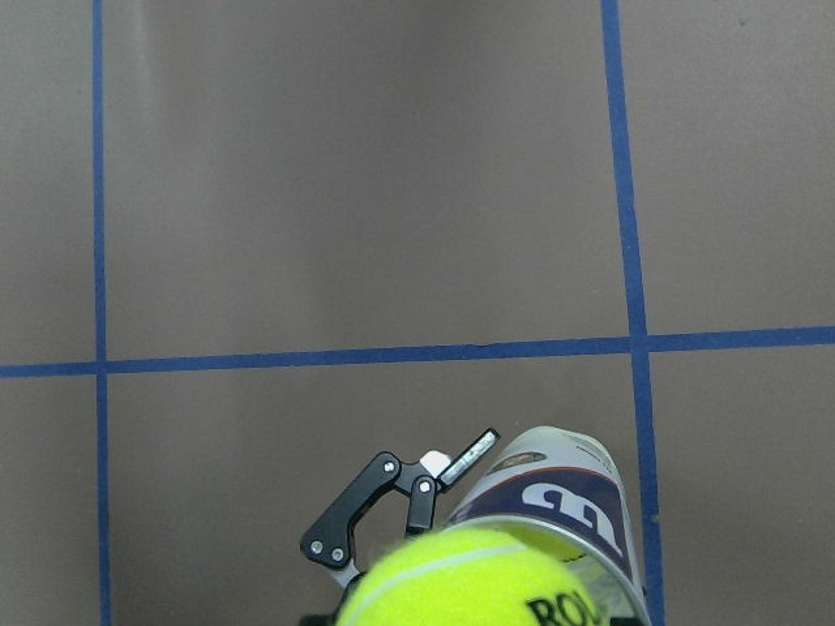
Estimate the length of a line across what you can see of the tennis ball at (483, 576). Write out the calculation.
Actual size ≈ 4.5 cm
Opposite edges: (364, 576), (576, 576)
Size in pixels = 576 − 364 = 212 px
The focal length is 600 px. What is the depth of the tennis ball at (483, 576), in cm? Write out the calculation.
Depth = focal length × actual size ÷ size in pixels = 600 × 4.5 ÷ 212 = 12.7 cm
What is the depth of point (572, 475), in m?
0.222
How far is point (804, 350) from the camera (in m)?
0.338
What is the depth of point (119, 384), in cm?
47.1
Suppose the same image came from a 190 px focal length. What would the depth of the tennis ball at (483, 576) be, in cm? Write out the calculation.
Depth = focal length × actual size ÷ size in pixels = 190 × 4.5 ÷ 212 = 4.0 cm
